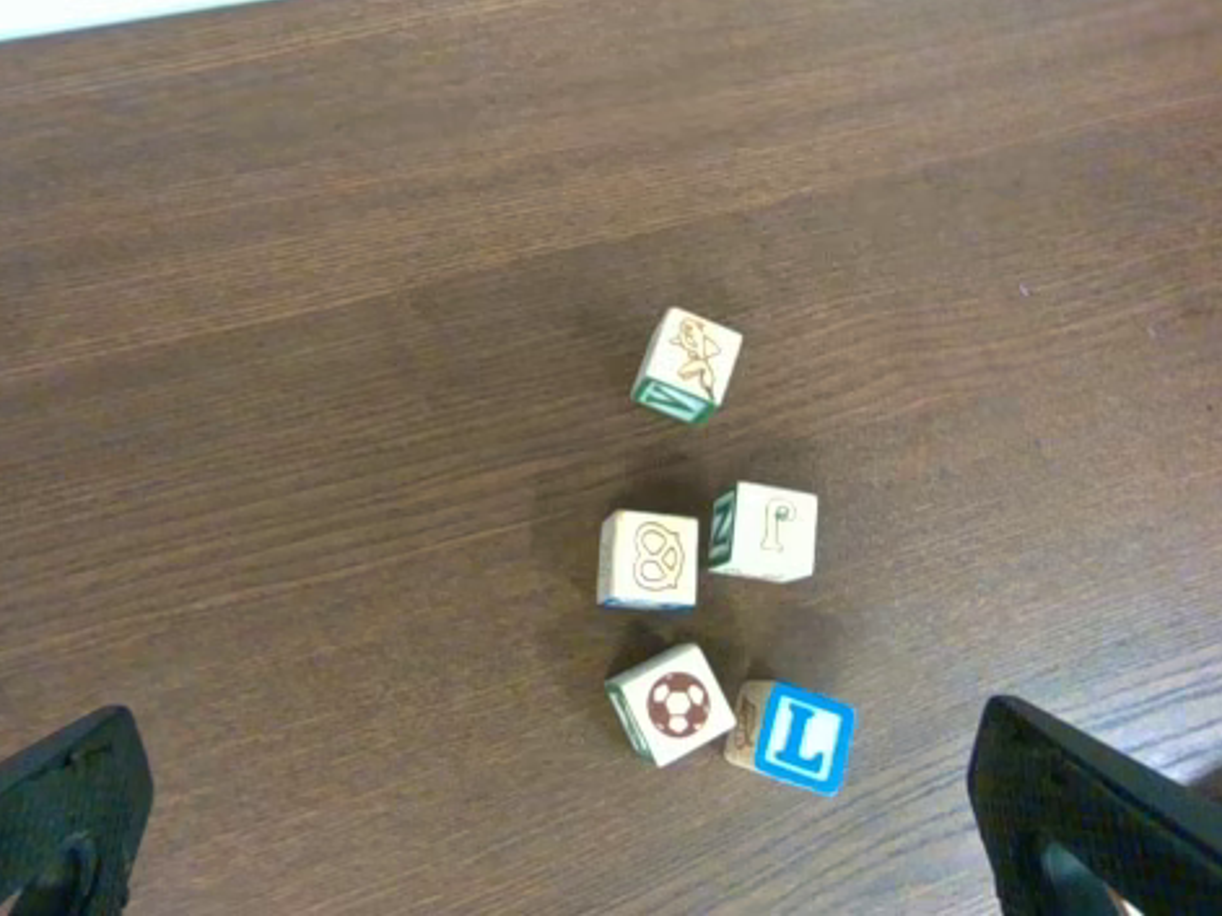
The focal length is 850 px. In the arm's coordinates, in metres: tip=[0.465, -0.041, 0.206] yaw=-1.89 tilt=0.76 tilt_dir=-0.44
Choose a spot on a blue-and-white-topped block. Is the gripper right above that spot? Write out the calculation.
Blue-and-white-topped block: pixel (790, 738)
Spot straight below the gripper: (491, 719)
Offset right in the picture ≈ 0.099 m
Offset up in the picture ≈ -0.005 m
Picture right, in the arm's axes = (cos(yaw), sin(yaw)) = (cos(-1.89), sin(-1.89)) = (-0.314, -0.949)
Picture up, in the arm's axes = (-sin(yaw), cos(yaw)) = (0.949, -0.314)
Move = offset right * picture right + offset up * picture up = 0.099 * (-0.314, -0.949) + (-0.005) * (0.949, -0.314) = (-0.036, -0.092) m
New position = tip + move = (0.465, -0.041) + (-0.036, -0.092) = (0.429, -0.133) m
Distance to move = sqrt((-0.036)^2 + (-0.092)^2) = 0.099 m
Lined up (within 0.02 m)? 0.099 >= 0.02, so no
